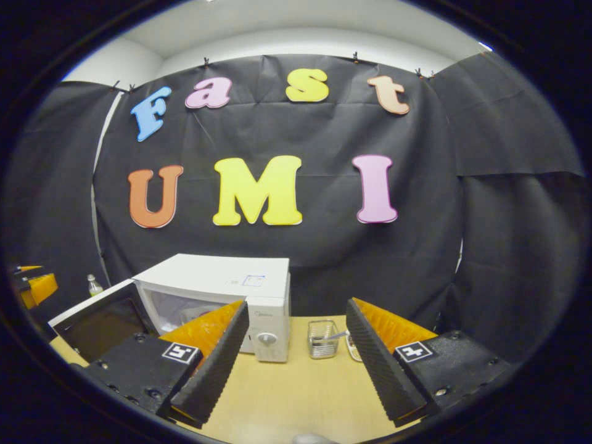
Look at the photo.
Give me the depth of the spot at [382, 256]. 690 millimetres
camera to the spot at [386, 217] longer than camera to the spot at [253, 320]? Yes
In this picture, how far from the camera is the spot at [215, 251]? 737 millimetres
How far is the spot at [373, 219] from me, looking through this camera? 689 millimetres
